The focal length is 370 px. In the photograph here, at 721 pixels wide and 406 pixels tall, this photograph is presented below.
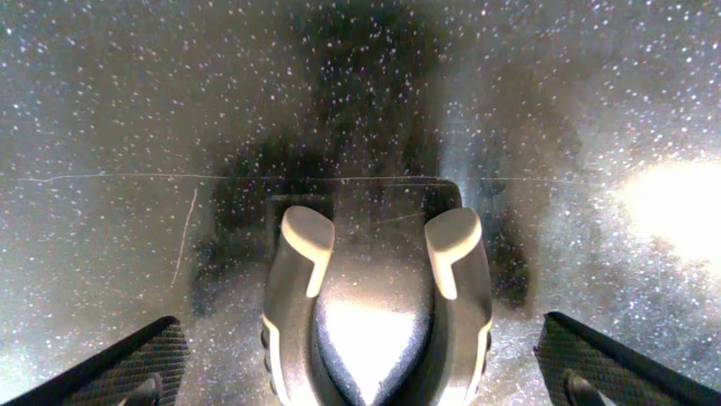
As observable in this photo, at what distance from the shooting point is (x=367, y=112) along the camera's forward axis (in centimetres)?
8.5

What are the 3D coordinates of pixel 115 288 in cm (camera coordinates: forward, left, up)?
(10.0, 6.6, -2.3)

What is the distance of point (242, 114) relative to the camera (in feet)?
0.277

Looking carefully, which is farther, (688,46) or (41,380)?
(41,380)

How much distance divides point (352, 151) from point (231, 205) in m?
0.033

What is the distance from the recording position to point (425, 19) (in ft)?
0.257

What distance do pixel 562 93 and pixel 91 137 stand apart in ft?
0.367

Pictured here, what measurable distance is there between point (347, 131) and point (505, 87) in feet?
0.124

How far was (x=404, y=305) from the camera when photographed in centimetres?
10.4

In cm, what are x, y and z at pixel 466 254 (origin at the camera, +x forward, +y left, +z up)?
(8.3, -2.6, -1.1)

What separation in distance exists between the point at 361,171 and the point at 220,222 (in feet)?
0.126

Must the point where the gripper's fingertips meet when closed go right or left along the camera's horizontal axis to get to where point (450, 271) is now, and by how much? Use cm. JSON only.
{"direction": "right", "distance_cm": 2.2}

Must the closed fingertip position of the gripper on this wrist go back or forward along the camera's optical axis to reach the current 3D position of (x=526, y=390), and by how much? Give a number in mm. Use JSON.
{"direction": "forward", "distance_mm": 23}

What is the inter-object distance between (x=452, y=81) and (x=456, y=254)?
0.130ft

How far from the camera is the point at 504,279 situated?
0.335 feet

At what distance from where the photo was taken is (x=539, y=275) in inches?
4.03

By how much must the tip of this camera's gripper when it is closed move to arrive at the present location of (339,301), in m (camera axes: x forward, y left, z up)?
(0.006, 0.004, 0.008)

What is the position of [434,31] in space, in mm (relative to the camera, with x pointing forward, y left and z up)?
(79, -17, 38)

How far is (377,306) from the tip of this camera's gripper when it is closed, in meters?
0.012

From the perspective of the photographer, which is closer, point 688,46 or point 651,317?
point 688,46

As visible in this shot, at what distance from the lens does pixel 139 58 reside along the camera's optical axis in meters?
0.081

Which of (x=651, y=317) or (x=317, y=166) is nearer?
(x=317, y=166)

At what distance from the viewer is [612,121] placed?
0.087 metres

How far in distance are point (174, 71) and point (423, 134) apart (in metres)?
0.059

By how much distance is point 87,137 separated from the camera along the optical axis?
86 mm
